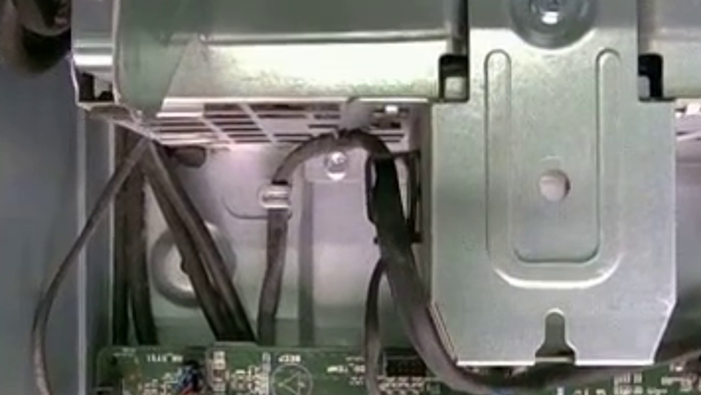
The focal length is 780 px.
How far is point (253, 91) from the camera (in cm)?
15.9
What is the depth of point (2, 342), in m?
0.183
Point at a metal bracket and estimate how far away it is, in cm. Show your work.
Location: (549, 166)
Edge pixels: (429, 144), (674, 144)
Apparent span = 674 - 429 = 245 px
True span: about 4.8 cm
Distance = focal length * true span / apparent span = 780 * 4.8 / 245 = 15.3 cm
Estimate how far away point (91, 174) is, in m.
0.236
